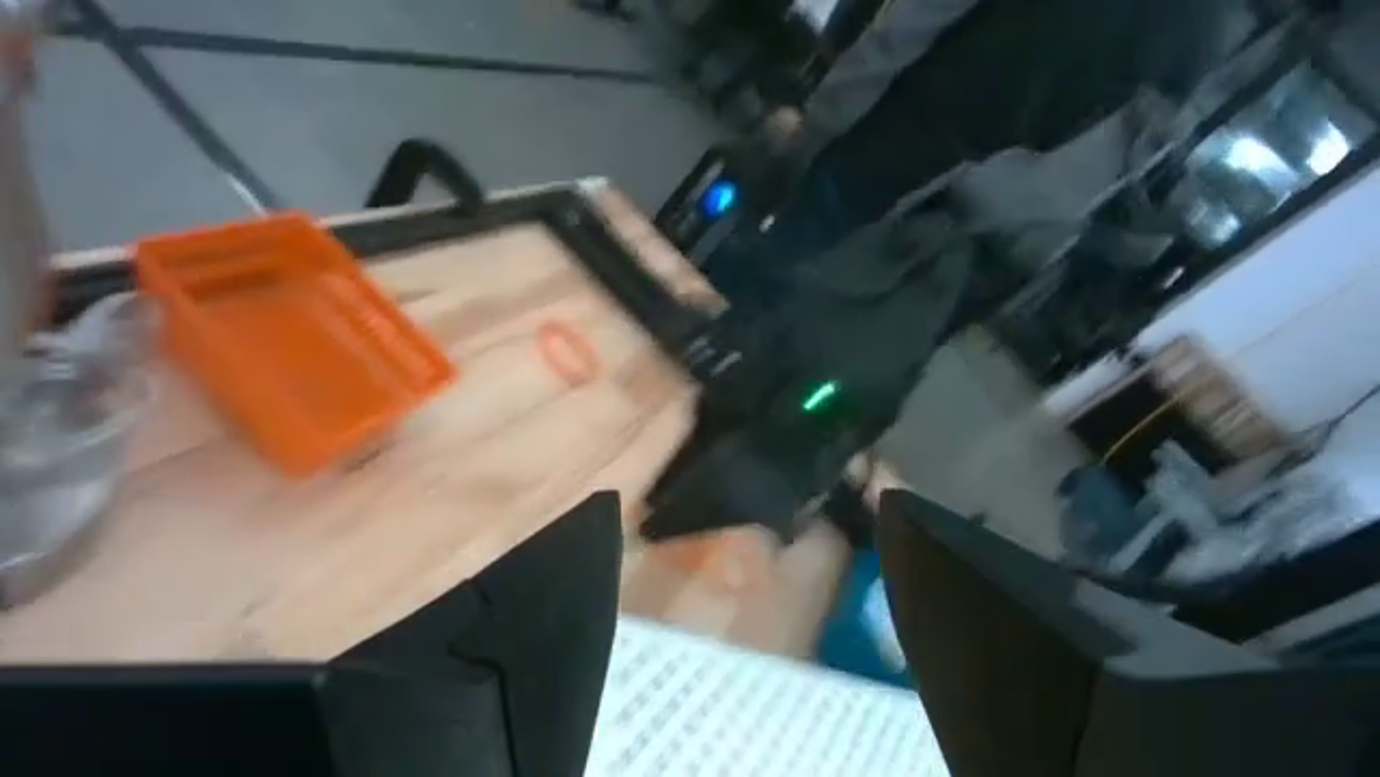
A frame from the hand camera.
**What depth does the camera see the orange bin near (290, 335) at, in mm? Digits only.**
451

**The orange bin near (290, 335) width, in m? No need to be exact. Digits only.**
0.16

